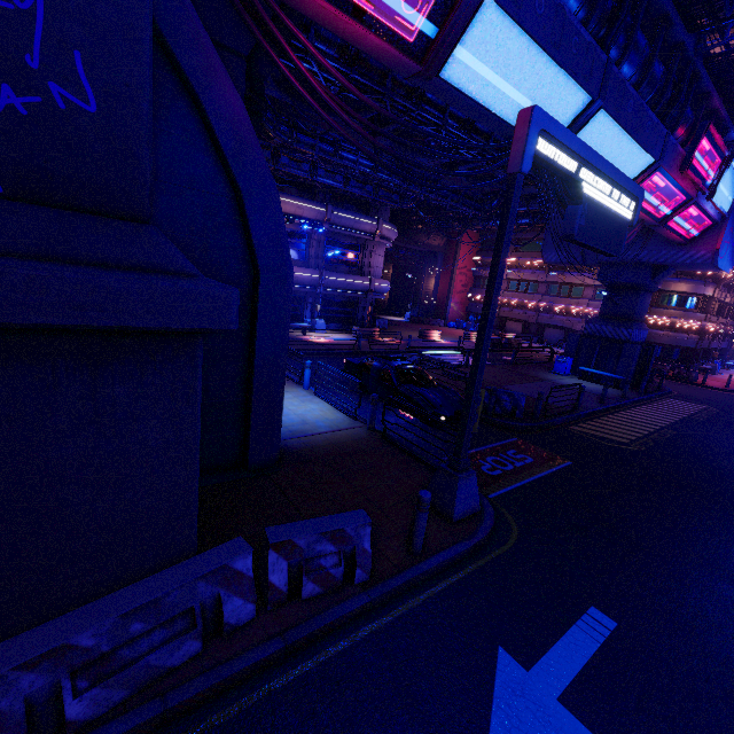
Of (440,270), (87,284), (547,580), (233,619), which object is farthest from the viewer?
(440,270)

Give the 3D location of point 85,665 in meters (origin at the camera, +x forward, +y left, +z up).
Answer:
(3.29, 2.52, -2.68)

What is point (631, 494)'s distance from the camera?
9.37 meters

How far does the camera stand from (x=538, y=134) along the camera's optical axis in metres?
6.07

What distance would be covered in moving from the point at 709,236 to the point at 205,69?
24.1 m

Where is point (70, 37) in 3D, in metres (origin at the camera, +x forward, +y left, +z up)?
(3.17, 2.56, 2.85)

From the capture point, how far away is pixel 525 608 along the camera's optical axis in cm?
544

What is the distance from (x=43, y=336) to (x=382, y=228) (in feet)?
96.0

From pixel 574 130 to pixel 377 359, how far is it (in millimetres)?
8828

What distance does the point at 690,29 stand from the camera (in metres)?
10.7

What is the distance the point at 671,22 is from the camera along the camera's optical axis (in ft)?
33.4

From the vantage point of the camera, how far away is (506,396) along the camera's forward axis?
45.6ft

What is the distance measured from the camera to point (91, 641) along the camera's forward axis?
10.8ft

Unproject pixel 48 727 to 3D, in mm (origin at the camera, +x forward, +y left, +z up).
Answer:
(3178, 2756, -3123)

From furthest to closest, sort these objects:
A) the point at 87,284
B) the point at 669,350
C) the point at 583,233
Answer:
1. the point at 669,350
2. the point at 583,233
3. the point at 87,284

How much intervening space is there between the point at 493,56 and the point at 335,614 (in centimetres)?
1037

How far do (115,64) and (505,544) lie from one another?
8.52 metres

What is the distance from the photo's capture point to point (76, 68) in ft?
10.6

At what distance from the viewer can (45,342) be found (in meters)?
3.24

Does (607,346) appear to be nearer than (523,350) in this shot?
Yes

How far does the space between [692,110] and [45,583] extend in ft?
70.1

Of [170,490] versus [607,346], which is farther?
[607,346]

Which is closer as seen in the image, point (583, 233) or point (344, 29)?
point (344, 29)
